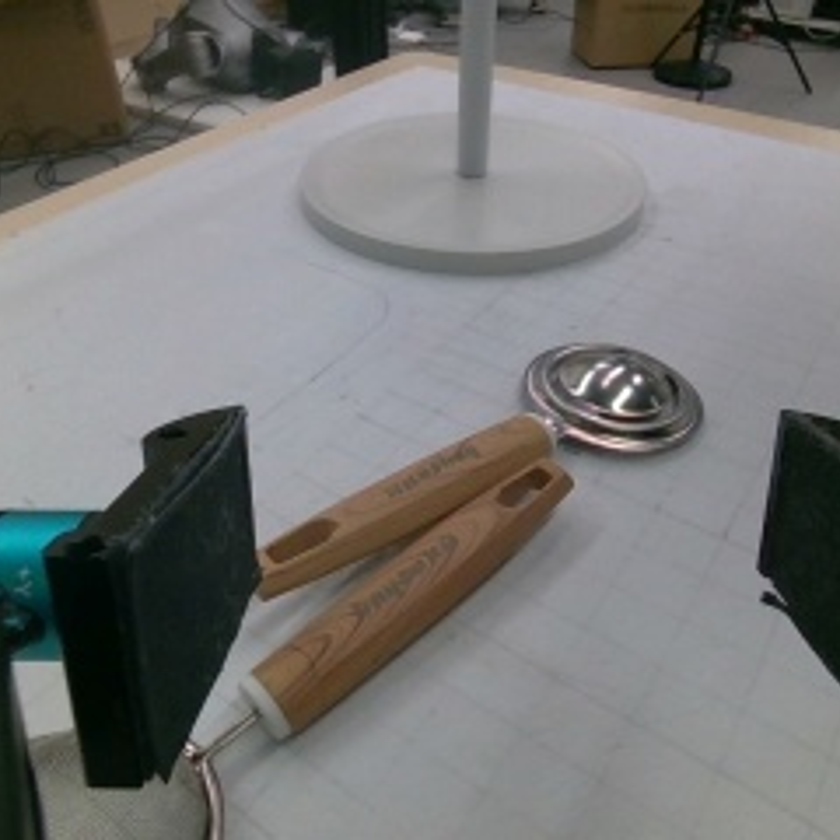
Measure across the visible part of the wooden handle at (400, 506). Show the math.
Physical size ≈ 1.9 cm
Edge pixels: (386, 478), (412, 531)
Size in pixels = √((412 − 386)² + (531 − 478)²) = 59 px
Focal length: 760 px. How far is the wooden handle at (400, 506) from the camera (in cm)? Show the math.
Distance from the camera = focal length × physical size / size in pixels = 760 × 1.9 / 59 = 24.5 cm
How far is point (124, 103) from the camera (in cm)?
220.4
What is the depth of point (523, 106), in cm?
59.1
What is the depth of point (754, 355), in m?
0.34
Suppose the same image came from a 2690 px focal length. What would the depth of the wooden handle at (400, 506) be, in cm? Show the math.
Distance from the camera = focal length × physical size / size in pixels = 2690 × 1.9 / 59 = 86.6 cm
